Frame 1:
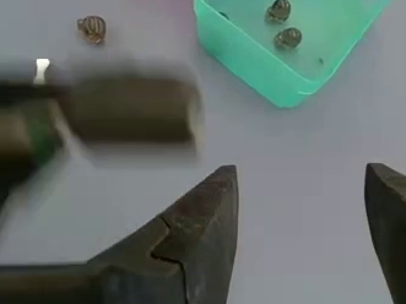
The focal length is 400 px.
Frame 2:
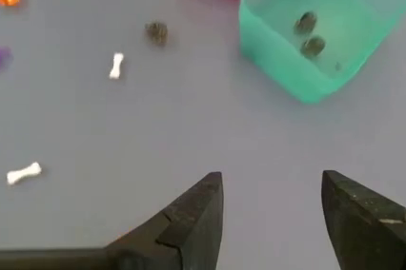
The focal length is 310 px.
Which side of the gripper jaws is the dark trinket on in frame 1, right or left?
Left.
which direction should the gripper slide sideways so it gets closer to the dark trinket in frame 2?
Right.
